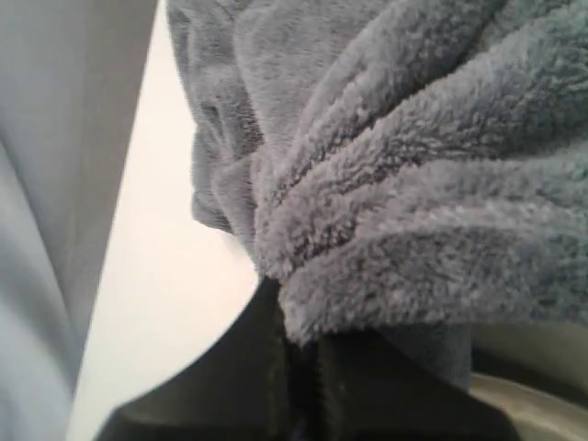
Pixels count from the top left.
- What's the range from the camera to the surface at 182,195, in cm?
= 39.8
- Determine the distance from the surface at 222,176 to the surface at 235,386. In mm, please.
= 202
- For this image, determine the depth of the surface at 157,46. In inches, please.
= 15.9
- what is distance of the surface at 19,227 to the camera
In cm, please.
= 81.5
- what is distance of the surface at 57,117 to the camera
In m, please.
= 0.767
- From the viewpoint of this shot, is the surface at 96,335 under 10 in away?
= No.
